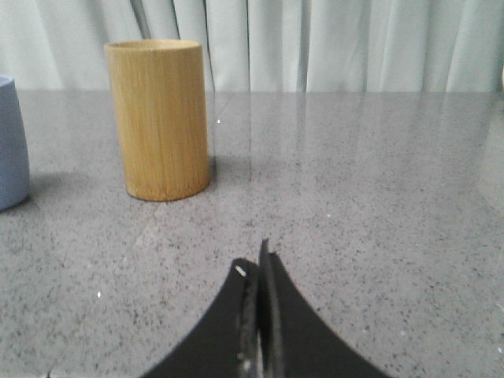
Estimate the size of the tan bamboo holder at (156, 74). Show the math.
Actual size ≈ 15.1 cm
Edges: (152, 39), (169, 199)
Size in pixels = √((169 − 152)² + (199 − 39)²) = 161 px
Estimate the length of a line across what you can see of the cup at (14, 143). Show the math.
Actual size ≈ 10.4 cm
Edges: (14, 84), (14, 204)
Size in pixels = 204 − 84 = 120 px
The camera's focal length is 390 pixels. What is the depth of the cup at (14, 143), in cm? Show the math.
Depth = focal length × actual size / size in pixels = 390 × 10.4 / 120 = 33.8 cm
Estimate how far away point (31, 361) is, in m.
0.20
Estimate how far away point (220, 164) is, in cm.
43.0
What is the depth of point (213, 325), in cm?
7.8
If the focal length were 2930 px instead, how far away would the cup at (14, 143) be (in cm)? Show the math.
Depth = focal length × actual size / size in pixels = 2930 × 10.4 / 120 = 253.9 cm
